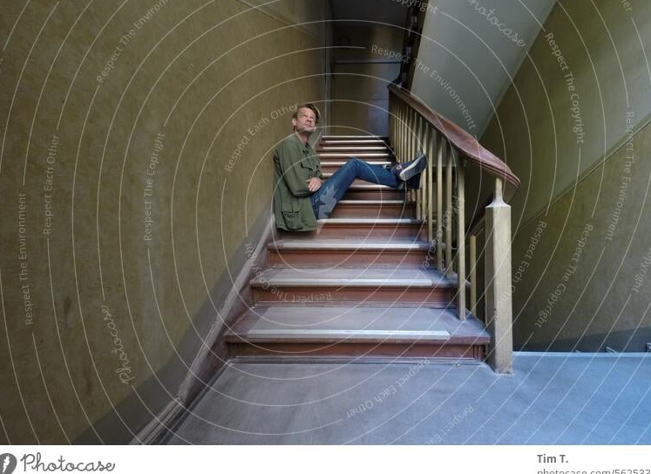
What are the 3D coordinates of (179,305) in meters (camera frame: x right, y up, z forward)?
(-0.39, -0.18, 0.86)

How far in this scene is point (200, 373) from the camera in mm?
914

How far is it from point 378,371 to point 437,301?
16.7 inches

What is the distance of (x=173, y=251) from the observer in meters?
0.83

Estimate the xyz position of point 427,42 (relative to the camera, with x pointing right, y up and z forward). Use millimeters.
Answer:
(834, 1589, 2618)

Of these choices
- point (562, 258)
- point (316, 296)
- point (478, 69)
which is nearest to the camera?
point (316, 296)

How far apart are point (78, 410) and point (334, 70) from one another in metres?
5.35

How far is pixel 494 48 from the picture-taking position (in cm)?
236

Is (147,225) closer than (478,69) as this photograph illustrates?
Yes

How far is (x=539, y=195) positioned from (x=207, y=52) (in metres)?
2.01

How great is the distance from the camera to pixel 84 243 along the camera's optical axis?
58 cm

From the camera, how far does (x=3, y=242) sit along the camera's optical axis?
1.47ft

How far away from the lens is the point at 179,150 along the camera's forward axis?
85cm

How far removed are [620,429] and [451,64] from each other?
8.87 ft

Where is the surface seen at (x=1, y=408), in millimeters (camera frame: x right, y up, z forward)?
(-445, -234, 446)

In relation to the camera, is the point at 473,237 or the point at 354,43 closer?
the point at 473,237

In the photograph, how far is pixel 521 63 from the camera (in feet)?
7.49

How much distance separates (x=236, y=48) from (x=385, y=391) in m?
1.29

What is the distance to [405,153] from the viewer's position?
2.32 meters

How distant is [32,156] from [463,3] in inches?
107

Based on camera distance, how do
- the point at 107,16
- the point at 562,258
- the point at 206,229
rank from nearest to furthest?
the point at 107,16, the point at 206,229, the point at 562,258

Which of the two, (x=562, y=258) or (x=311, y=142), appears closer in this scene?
(x=562, y=258)

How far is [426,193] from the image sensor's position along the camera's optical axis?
166cm
